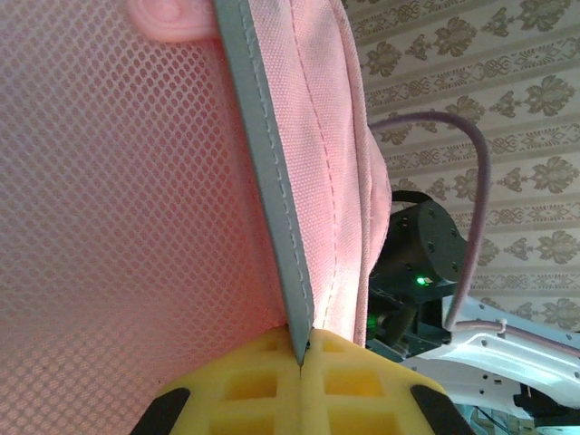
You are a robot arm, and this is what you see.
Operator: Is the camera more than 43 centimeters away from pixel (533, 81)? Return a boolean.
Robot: true
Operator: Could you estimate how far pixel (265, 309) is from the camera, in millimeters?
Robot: 98 millimeters
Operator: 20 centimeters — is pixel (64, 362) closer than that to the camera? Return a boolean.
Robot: true
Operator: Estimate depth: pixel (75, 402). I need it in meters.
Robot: 0.089 meters
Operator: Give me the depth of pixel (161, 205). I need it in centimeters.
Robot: 9.3 centimeters
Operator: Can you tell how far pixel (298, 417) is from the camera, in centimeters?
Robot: 5.7 centimeters
